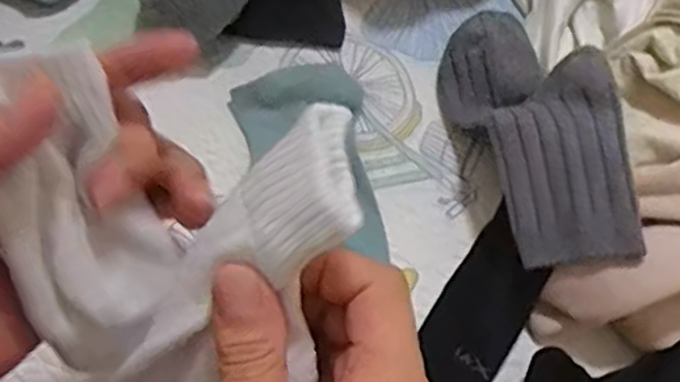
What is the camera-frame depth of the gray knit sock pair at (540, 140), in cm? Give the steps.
Opposite edges: (504, 12), (550, 268)
Real size across the line of sight ≈ 18.0 cm
Apparent size = √((550 - 504)² + (268 - 12)²) = 260 px
Focal length ≈ 760 px
Depth = focal length · real size / apparent size = 760 · 18.0 / 260 = 52.6 cm
